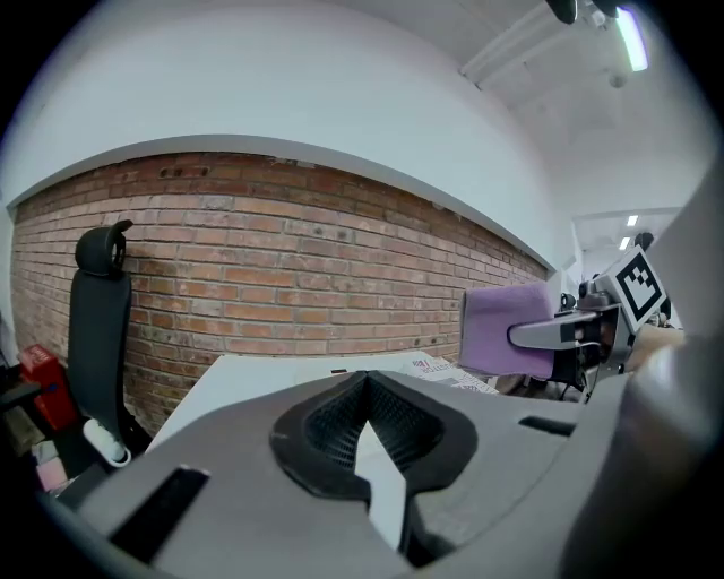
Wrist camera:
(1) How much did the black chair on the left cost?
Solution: I can't tell the chair's price from what I see.
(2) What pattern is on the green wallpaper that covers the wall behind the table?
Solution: There's no green wallpaper there; the wall behind the table is reddish-brown brick with white above it.
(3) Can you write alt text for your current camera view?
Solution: A fisheye view past a gripper's dark textured fingers toward a white table, a brick wall and a tall black chair.
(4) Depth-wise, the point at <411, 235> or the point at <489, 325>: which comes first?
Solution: The point at <489, 325>
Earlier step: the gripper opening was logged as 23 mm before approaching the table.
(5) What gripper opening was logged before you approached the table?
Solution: 23 mm
